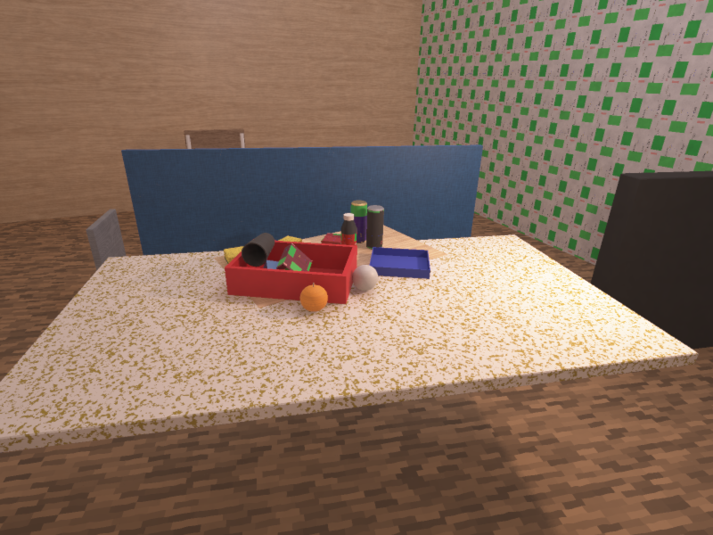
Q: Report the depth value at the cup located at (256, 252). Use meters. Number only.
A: 1.13
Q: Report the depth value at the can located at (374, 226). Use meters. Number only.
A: 1.30
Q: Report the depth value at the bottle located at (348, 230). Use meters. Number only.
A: 1.23
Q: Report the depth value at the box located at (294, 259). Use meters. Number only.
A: 1.07
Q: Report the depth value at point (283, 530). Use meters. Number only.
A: 1.23
